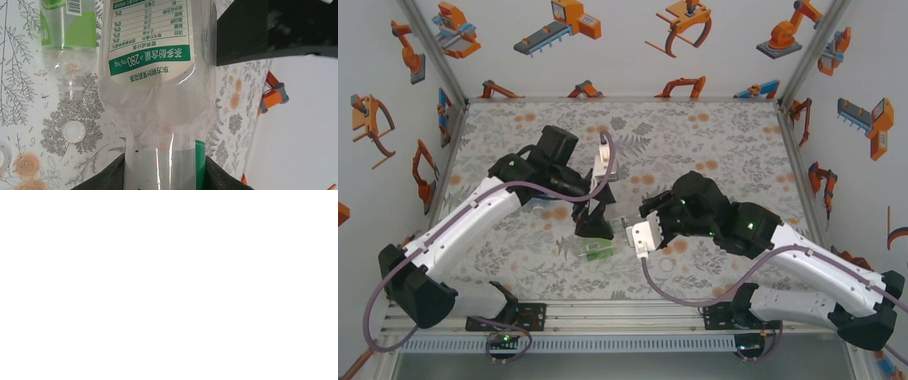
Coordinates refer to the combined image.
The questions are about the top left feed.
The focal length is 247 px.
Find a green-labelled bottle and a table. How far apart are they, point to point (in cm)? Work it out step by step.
Green-labelled bottle: at (67, 14), depth ≈ 26.9 cm
Table: at (4, 92), depth ≈ 28.9 cm
Gap in the image plane ≈ 11.8 cm
Depth gap = 28.9 − 26.9 = 2.0 cm
Straight-line distance = √(gap in the image plane² + depth gap²) = √(11.8² + 2.0²) = 12.0 cm
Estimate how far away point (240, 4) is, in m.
0.17
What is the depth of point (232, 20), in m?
0.17
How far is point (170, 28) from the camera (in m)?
0.11
